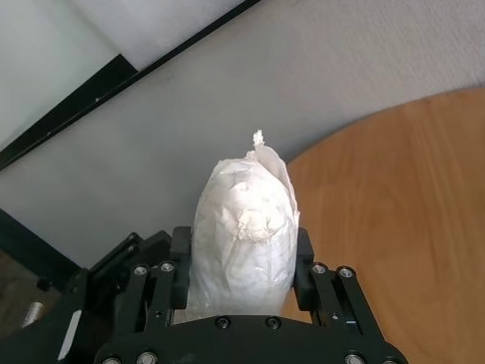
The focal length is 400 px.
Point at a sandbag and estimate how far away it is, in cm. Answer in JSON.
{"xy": [246, 231], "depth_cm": 13.7}
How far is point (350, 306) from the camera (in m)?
0.124
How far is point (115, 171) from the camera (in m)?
1.107
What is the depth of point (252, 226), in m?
0.137
